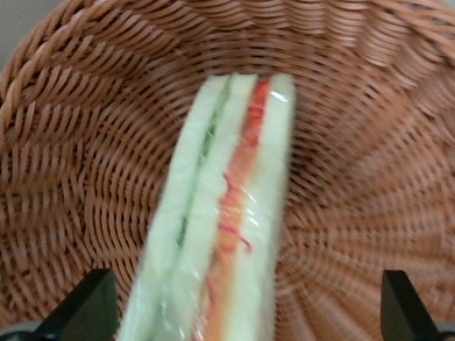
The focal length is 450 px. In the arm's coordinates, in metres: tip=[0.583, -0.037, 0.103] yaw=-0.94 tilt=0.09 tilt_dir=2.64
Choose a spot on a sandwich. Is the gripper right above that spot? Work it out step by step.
Sandwich: at (215, 242)
Spot straight below the gripper: (256, 262)
Error right in the image ≈ -0.016 m
Error up in the image ≈ 0.007 m
Image right, in the arm's axes = (cos(yaw), sin(yaw)) = (cos(-0.94), sin(-0.94)) = (0.590, -0.808)
Image up, in the arm's axes = (-sin(yaw), cos(yaw)) = (0.808, 0.590)
Move = error right × image right + error up × image up = -0.016 × (0.590, -0.808) + 0.007 × (0.808, 0.590) = (-0.004, 0.017) m
Target = tip + move = (0.583, -0.037) + (-0.004, 0.017) = (0.579, -0.020) m
Length of the move = √((-0.004)² + 0.017²) = 0.017 m
Lined up (within 0.02 m)? 0.017 < 0.02, so yes
